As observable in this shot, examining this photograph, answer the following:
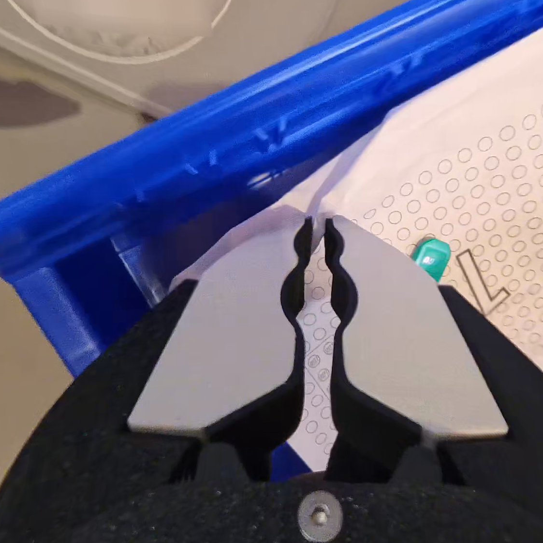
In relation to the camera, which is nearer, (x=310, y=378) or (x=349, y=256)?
(x=349, y=256)

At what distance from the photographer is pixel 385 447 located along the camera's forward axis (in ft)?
0.233

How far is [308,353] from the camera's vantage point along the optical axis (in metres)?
0.174

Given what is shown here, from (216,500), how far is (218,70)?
17.8cm

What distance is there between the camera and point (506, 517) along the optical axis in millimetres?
49

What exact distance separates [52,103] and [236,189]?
0.300 feet

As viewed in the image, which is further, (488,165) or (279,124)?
(488,165)

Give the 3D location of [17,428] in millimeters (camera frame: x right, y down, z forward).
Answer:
(-119, 73, 211)

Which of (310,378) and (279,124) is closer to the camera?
(279,124)

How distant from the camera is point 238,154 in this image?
0.129 metres

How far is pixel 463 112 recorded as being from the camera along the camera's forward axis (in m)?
0.142

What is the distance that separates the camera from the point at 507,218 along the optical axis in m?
0.163

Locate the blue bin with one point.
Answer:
(308, 102)

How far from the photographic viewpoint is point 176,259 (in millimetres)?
197

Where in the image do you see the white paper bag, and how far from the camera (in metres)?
(535,183), 0.157 metres

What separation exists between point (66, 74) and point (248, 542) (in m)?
0.197

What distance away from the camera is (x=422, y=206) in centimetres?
15.7

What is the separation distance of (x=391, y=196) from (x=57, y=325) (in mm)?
134

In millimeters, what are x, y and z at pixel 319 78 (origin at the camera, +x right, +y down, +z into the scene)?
(13, -50, 95)
